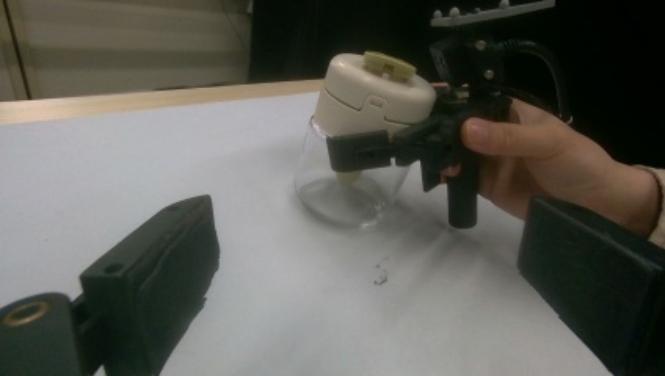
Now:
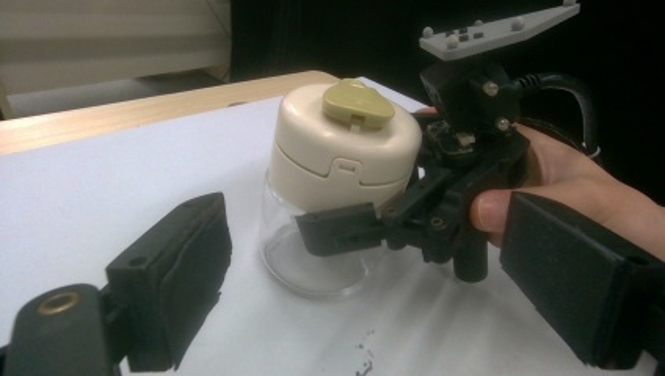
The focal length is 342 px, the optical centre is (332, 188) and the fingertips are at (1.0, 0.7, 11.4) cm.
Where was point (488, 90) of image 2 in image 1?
[478, 46]
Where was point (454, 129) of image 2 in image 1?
[453, 86]
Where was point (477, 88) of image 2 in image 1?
[471, 48]
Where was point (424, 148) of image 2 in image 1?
[435, 106]
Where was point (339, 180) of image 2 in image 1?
[369, 113]
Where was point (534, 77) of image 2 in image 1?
[513, 41]
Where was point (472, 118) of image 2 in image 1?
[467, 72]
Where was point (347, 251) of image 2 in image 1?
[364, 168]
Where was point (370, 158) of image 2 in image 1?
[394, 98]
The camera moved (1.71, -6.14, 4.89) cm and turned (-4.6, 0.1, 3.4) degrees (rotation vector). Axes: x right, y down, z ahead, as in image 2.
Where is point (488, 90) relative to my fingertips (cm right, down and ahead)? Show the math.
Match in image 1: (478, 46)
Lens distortion: small
With the camera's turn undone = (478, 46) rotated by (4.6, -0.1, -3.4) degrees = (473, 4)
Parallax in y = 4 - 90 = -86 px
Pixels from centre = 4 - 188 = -184 px
Depth = (focal length * move down - pixels from centre * move ahead) / parallax = (342 * (-6.14) - (-184) * 4.89) / (-86) = (-2099.88 - (-899.76)) / (-86) = -1200.12 / (-86) = 14.0 cm
Right of the camera = (x - centre x) * depth / focal length = (488 - 332) * 14.0 / 342 = 6.4 cm
Down from the camera = (y - centre y) * depth / focal length = (90 - 188) * 14.0 / 342 = -4.0 cm
From the fingertips = (right, down, depth) - fingertips = (6.4, -4.0, 14.0) - (1.0, 0.7, 11.4) = (5.4, -4.7, 2.6) cm
Is that point where the fingertips would close? no
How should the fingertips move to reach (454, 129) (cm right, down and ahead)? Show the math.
Match in image 1: (453, 86)
Lens distortion: small
With the camera's turn undone = (453, 86) rotated by (4.6, -0.1, -3.4) degrees = (449, 48)
Parallax in y = 48 - 129 = -81 px
Pixels from centre = 48 - 188 = -140 px
Depth = (focal length * move down - pixels from centre * move ahead) / parallax = (342 * (-6.14) - (-140) * 4.89) / (-81) = (-2099.88 - (-684.6)) / (-81) = -1415.28 / (-81) = 17.5 cm
Right of the camera = (x - centre x) * depth / focal length = (454 - 332) * 17.5 / 342 = 6.2 cm
Down from the camera = (y - centre y) * depth / focal length = (129 - 188) * 17.5 / 342 = -3.0 cm
From the fingertips = (right, down, depth) - fingertips = (6.2, -3.0, 17.5) - (1.0, 0.7, 11.4) = (5.2, -3.7, 6.1) cm
Is that point where the fingertips would close? no
